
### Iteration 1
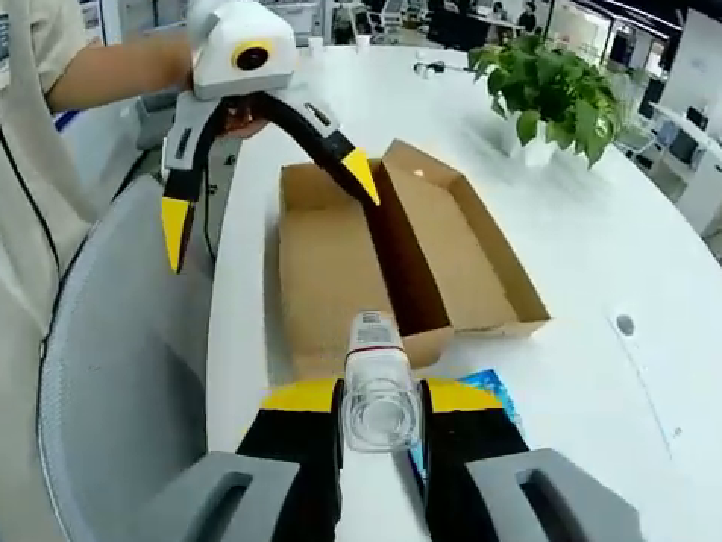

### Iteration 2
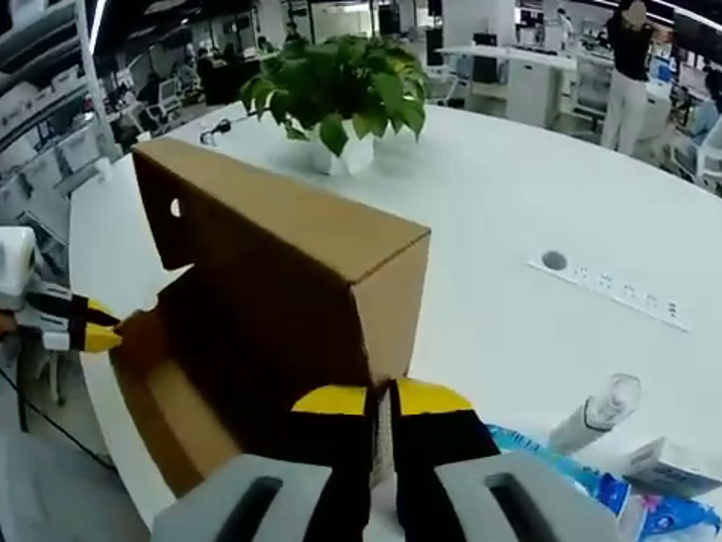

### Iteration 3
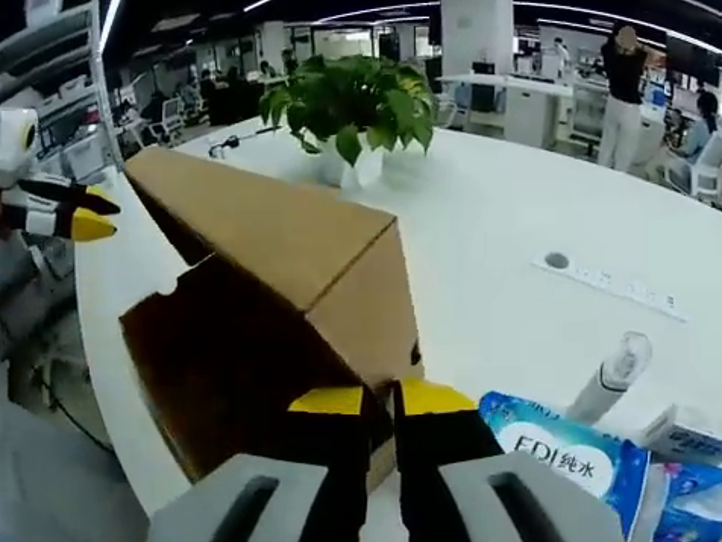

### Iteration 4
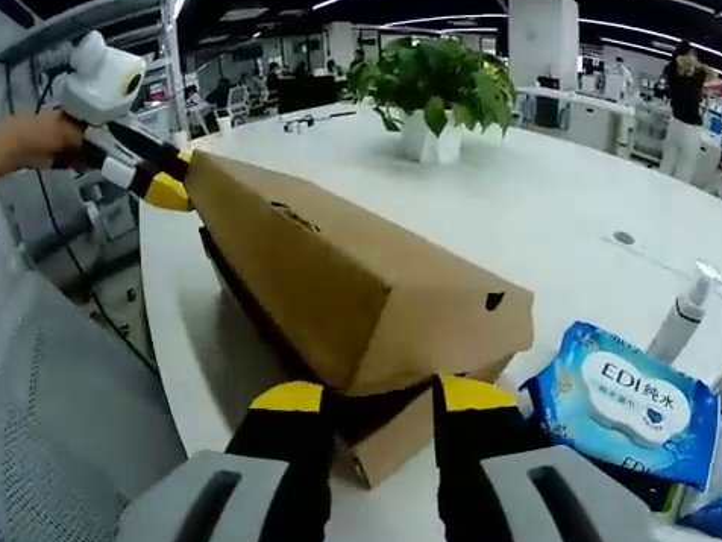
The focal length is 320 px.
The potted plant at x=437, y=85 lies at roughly 53.9cm from the camera.
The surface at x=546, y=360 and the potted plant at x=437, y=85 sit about 53.4cm from each other.
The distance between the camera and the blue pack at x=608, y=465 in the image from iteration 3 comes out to 16.2cm.
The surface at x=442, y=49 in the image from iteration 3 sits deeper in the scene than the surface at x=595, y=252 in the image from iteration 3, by 391.0cm.
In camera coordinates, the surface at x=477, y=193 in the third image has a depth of 61.7cm.
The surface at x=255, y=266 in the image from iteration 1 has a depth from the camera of 43.9cm.
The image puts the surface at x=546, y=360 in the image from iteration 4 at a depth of 24.6cm.
